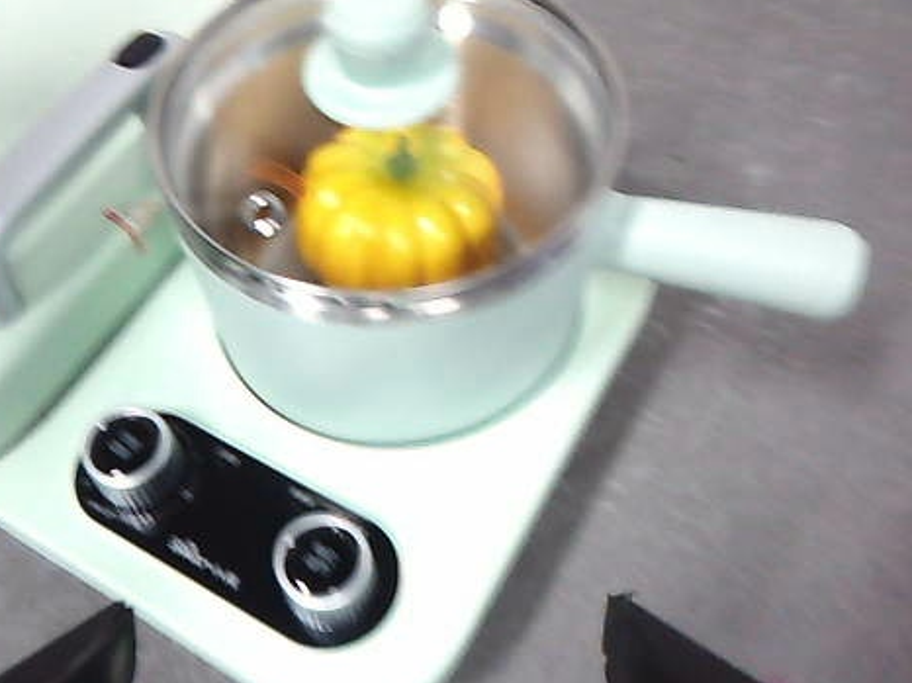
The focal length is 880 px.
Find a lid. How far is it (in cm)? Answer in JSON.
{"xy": [304, 157], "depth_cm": 35.7}
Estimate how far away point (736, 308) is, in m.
0.420
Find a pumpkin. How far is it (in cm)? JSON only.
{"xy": [400, 206], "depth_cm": 32.6}
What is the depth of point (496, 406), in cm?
32.7
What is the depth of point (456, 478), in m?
0.327
